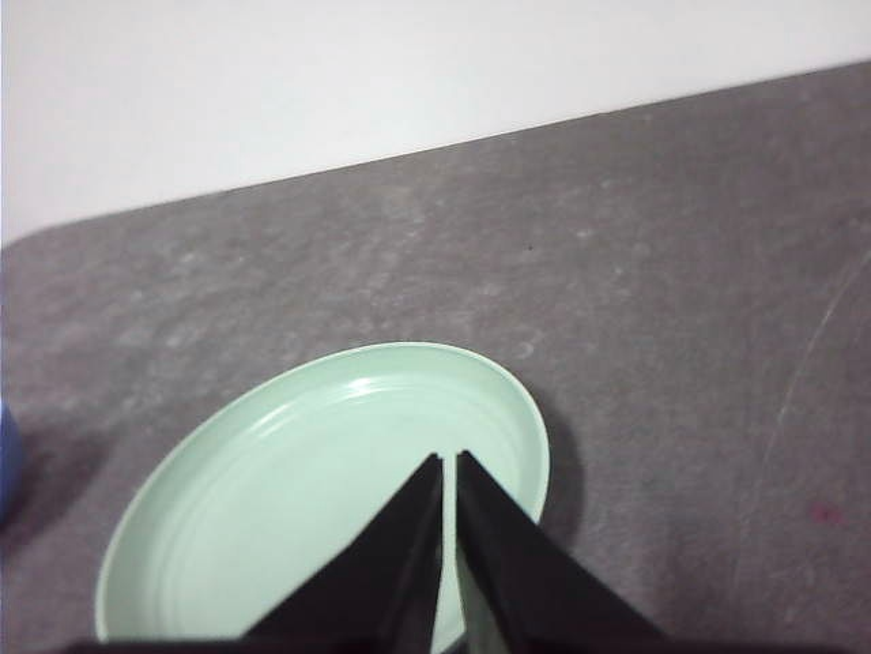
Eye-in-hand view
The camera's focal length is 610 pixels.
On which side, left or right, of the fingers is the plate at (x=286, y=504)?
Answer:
left
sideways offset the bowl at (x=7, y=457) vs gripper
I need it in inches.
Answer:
9.7 in to the left
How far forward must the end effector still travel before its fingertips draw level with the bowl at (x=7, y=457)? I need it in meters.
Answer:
~0.192 m
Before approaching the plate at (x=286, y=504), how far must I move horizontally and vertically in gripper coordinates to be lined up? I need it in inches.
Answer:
3.1 in to the left / 4.8 in down
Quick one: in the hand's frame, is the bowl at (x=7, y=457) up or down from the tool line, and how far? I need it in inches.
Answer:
4.8 in down
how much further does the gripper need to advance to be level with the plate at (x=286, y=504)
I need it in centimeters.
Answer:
~14.8 cm
